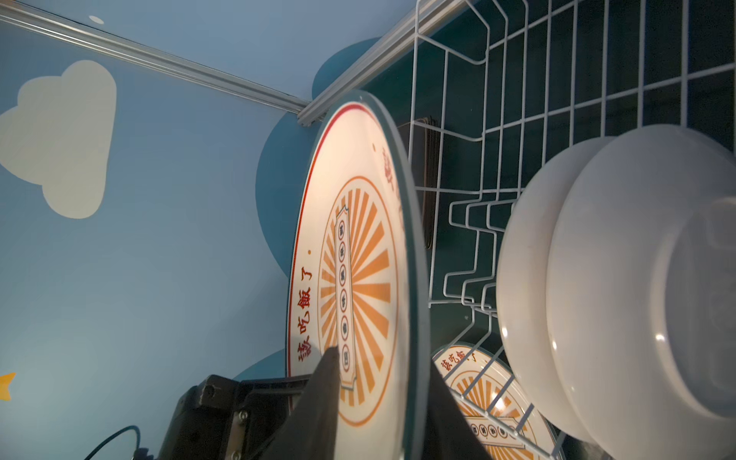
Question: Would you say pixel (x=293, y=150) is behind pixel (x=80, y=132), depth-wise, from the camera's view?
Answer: Yep.

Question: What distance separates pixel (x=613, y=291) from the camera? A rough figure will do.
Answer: 13 cm.

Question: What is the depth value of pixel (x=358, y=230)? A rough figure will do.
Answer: 13 cm.

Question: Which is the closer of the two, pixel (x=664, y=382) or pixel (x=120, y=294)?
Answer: Pixel (x=664, y=382).

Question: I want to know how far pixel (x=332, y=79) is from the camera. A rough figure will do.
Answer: 66 cm.

